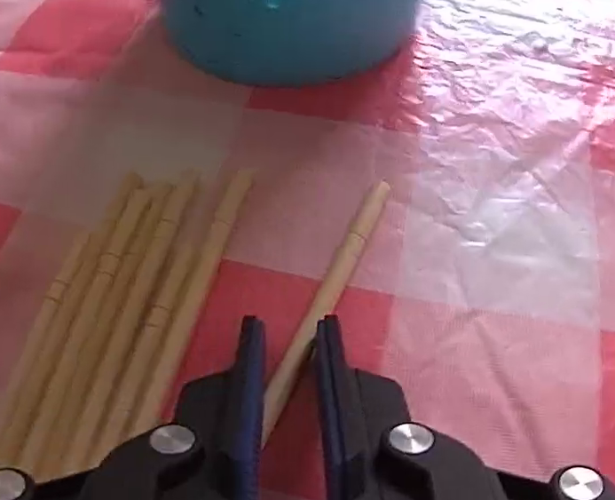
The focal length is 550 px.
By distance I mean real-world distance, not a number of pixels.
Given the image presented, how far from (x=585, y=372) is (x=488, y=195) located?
0.190 ft

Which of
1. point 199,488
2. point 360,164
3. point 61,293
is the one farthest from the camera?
point 360,164

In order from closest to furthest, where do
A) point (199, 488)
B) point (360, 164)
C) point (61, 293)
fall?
point (199, 488), point (61, 293), point (360, 164)

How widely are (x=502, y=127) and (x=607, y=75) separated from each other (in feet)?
0.191

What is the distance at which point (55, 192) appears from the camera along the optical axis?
0.156 meters

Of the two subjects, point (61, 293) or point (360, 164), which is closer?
point (61, 293)

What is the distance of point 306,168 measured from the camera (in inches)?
6.28

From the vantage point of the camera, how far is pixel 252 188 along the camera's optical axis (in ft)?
0.512

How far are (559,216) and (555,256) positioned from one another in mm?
14

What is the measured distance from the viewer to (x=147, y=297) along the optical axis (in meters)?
0.139

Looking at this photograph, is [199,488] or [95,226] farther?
[95,226]

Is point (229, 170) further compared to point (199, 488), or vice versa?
point (229, 170)

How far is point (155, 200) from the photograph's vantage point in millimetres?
154

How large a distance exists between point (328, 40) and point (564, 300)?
4.05 inches

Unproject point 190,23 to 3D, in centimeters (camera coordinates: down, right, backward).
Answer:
(-7.3, -3.8, -16.3)

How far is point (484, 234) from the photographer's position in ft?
0.479

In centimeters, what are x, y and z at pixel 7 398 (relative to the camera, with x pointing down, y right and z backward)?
(4.0, -7.7, -12.3)

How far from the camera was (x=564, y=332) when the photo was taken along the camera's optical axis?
0.427ft

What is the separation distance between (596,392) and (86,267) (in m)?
0.139

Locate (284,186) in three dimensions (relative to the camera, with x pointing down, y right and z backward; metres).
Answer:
(-0.018, -0.007, -0.156)

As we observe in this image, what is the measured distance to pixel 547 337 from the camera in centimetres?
13.0

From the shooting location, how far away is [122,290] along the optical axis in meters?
0.140
